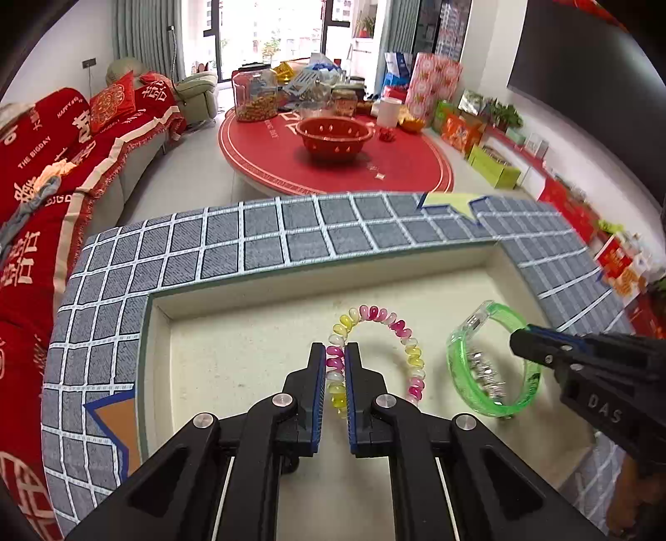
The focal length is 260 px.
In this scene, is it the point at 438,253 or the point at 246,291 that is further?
the point at 438,253

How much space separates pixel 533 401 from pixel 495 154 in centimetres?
198.9

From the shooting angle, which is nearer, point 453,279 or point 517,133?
point 453,279

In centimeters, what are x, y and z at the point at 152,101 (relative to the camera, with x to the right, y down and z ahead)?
(-119.5, -119.6, 101.8)

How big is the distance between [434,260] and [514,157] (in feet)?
6.39

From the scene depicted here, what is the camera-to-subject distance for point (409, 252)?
0.595 feet

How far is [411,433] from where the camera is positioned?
0.206ft

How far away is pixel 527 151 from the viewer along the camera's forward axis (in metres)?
1.36

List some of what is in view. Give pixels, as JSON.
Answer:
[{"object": "beaded bracelet", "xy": [400, 329]}]

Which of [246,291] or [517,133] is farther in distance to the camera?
[517,133]

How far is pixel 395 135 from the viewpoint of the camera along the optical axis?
704 mm

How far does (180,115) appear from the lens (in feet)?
4.41

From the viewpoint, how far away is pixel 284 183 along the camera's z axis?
1.591ft

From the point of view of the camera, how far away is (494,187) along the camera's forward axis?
1.45 m

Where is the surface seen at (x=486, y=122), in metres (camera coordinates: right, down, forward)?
(1.290, -1.398, 1.598)

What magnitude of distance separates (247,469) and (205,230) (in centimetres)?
23.3

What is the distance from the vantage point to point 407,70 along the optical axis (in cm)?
195.3

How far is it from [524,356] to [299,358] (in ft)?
0.49
